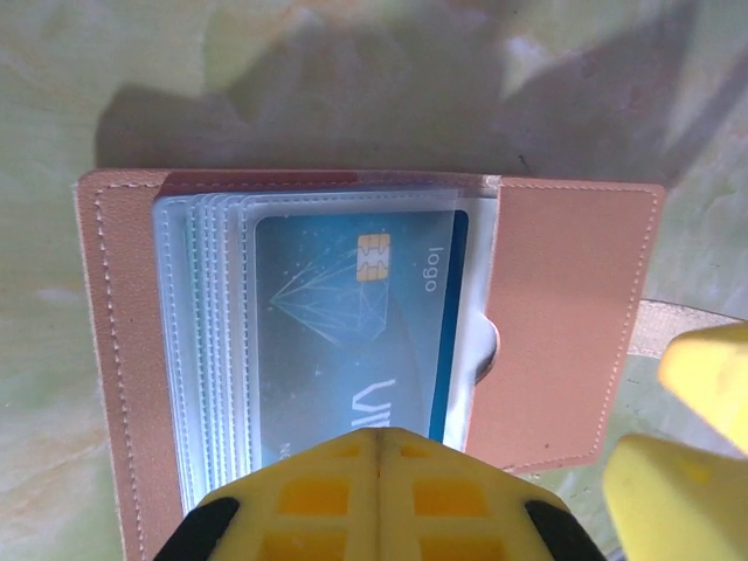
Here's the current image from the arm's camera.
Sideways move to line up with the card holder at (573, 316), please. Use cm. Relative to the jaws, the side-to-side position of the card holder at (573, 316) is 6cm right.
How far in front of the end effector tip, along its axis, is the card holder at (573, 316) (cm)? The axial distance from the jaws to the card holder at (573, 316) is 6cm.
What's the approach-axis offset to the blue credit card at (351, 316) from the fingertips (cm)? Only counting the approach direction, the blue credit card at (351, 316) is forward of the fingertip plane by 2cm.
